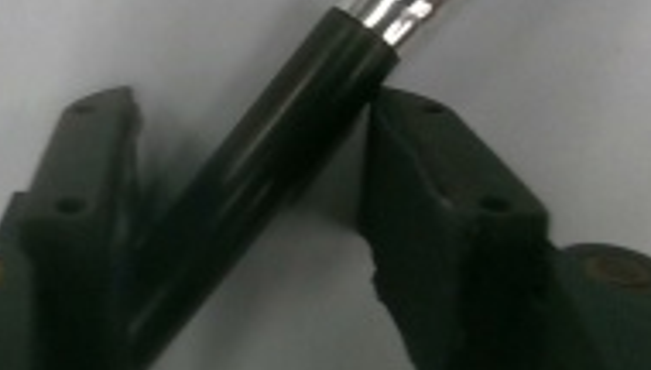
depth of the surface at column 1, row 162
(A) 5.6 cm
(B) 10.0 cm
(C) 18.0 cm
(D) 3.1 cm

B

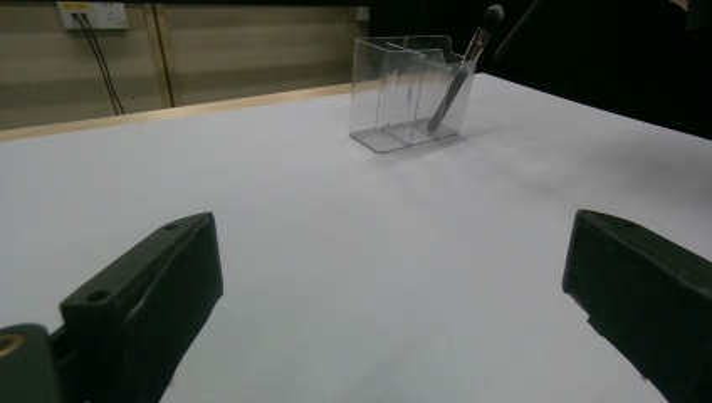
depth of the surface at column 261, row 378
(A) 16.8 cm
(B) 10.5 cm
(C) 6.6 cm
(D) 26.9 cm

A

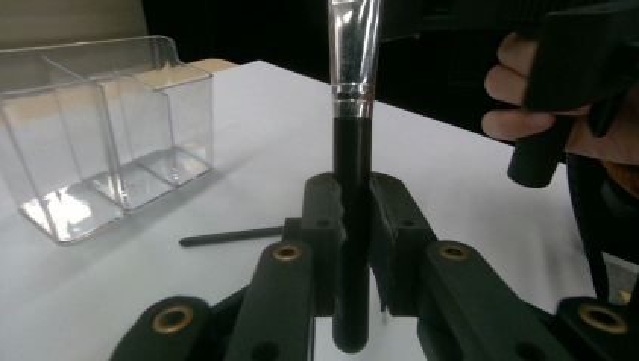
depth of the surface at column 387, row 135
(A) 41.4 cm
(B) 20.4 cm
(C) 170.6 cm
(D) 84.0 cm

A

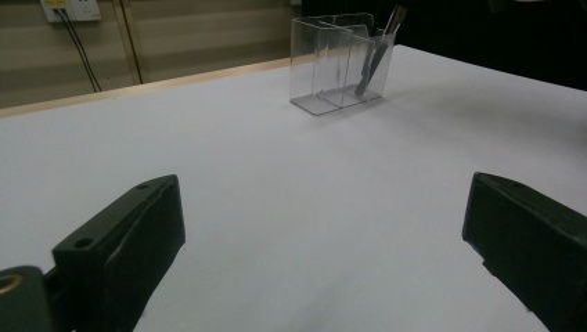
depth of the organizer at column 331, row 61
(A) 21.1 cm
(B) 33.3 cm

B

